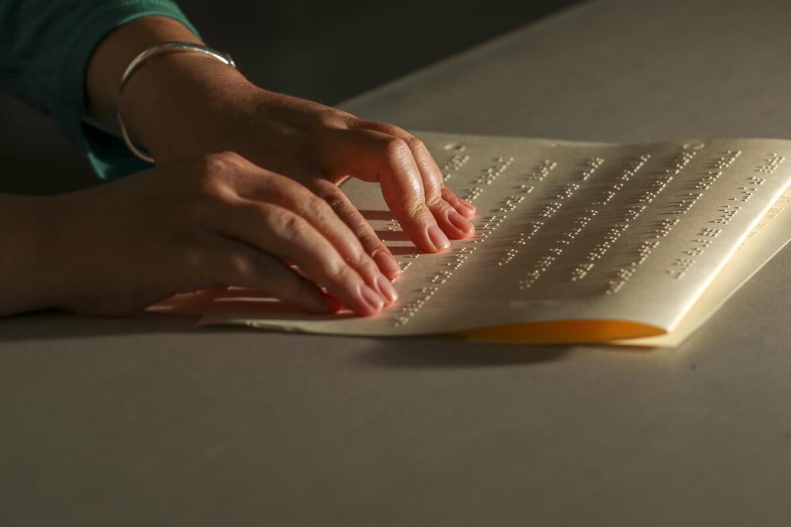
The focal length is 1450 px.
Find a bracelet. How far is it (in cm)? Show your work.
Position in the image: (153, 53)
Edges: (122, 137), (191, 43)
Apparent size = sqrt((191 - 122)^2 + (137 - 43)^2) = 117 px
Physical size: about 5.3 cm
Distance from the camera = focal length * physical size / apparent size = 1450 * 5.3 / 117 = 65.7 cm
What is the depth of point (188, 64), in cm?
65.4
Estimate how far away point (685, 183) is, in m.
0.582
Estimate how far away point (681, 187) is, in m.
0.578
